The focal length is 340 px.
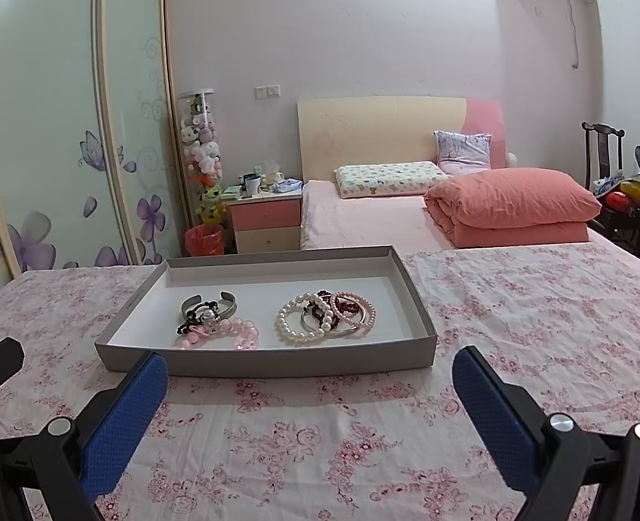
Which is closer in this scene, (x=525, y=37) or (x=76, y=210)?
(x=76, y=210)

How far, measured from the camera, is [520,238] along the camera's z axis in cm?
117.1

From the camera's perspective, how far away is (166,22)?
6.027ft

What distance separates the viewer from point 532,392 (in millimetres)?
239

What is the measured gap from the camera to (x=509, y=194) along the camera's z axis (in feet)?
3.805

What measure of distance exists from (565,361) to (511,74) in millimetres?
2645

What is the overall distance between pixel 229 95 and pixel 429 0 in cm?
161.9

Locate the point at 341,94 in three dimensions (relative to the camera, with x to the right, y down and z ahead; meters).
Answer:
(0.149, -1.124, 2.146)

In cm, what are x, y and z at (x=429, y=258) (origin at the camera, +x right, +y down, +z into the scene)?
(16.3, -0.2, 49.4)

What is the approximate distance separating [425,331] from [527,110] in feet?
8.863

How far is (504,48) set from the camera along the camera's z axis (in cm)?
196.9

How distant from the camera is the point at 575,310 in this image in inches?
12.94

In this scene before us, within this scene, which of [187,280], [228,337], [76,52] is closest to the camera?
[228,337]

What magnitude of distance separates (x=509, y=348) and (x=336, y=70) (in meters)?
2.251

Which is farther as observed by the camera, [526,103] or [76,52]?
[526,103]

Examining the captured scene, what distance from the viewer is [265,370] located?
285 mm

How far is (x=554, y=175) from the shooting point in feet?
3.973
